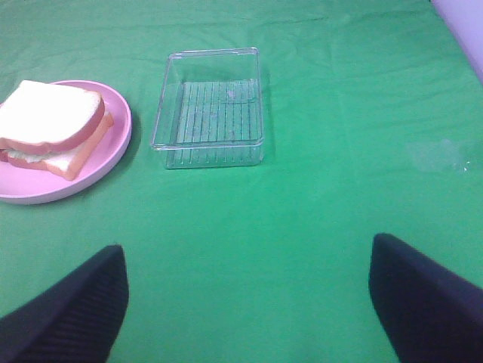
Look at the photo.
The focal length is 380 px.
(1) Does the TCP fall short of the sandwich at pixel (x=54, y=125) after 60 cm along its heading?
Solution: no
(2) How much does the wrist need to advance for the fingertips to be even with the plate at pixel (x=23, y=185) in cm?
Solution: About 30.8 cm.
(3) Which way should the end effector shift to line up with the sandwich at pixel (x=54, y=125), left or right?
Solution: Hmm, left.
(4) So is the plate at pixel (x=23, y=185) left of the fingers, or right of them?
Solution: Pretty sure it's left.
